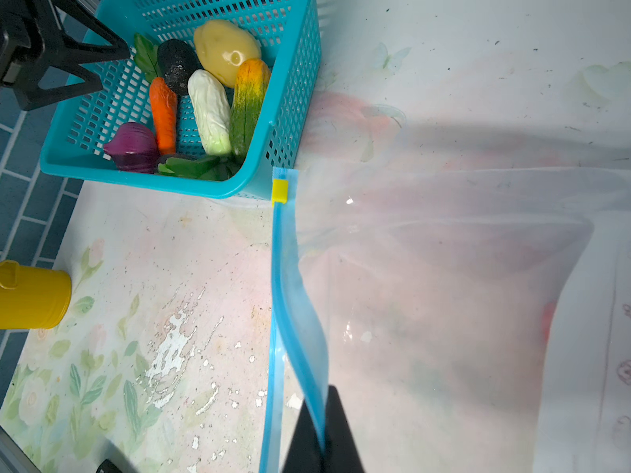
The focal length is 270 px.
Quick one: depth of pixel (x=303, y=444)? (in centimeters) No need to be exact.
7
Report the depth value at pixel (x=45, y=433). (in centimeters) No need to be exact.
38
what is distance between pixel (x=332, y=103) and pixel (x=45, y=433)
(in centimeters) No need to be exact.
59
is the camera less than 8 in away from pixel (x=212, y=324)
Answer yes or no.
No
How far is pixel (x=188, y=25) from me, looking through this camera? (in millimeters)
386
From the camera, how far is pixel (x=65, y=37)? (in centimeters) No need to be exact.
23
